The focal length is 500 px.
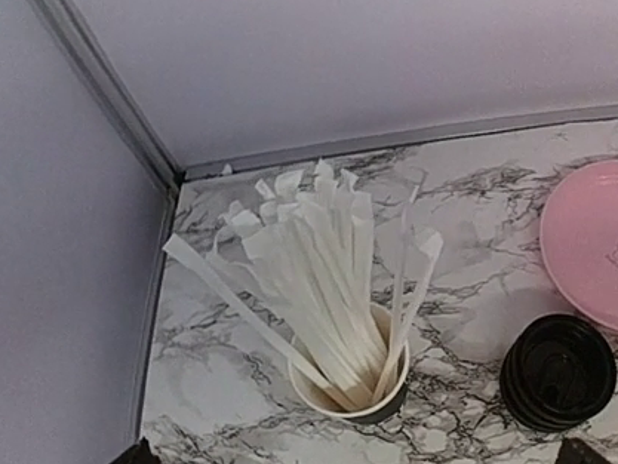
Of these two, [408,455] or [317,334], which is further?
[408,455]

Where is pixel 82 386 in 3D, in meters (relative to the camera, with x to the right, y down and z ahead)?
(-0.237, 0.160, 0.470)

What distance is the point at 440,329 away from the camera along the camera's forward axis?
447mm

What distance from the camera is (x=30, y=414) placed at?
0.393m

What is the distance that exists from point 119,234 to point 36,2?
0.289m

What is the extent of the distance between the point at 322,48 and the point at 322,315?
0.333 meters

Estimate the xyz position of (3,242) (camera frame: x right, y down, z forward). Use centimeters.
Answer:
(-28.0, 1.1, 40.2)

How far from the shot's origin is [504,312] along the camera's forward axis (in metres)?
0.437

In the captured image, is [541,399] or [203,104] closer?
[541,399]

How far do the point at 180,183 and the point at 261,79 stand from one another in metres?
0.210

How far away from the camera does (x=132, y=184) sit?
0.626 metres

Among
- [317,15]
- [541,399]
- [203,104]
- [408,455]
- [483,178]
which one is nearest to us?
[541,399]

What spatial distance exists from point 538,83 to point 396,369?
15.52 inches

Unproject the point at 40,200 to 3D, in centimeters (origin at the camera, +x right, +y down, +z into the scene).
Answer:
(-27.2, -2.9, 45.7)

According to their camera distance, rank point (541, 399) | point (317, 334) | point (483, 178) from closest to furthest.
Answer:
point (317, 334), point (541, 399), point (483, 178)

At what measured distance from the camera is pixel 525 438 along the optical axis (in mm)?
370

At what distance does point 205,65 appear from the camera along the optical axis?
0.544 m

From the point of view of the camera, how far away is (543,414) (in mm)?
321

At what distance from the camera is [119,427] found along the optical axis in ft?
1.668

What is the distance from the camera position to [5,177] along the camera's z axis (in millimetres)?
411

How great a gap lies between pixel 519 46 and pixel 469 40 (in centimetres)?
6.0

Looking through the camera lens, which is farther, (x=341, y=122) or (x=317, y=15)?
(x=341, y=122)

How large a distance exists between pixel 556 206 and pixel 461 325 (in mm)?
154
